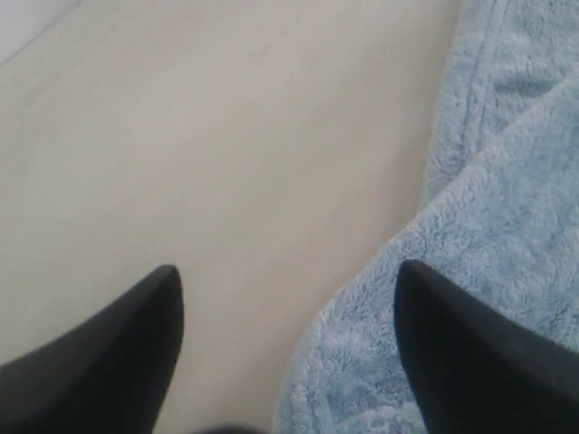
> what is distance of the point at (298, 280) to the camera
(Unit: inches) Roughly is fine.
9 inches
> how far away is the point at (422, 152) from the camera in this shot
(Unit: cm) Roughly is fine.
24 centimeters
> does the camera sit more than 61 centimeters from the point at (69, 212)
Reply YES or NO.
NO
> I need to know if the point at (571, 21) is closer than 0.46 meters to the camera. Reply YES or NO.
YES
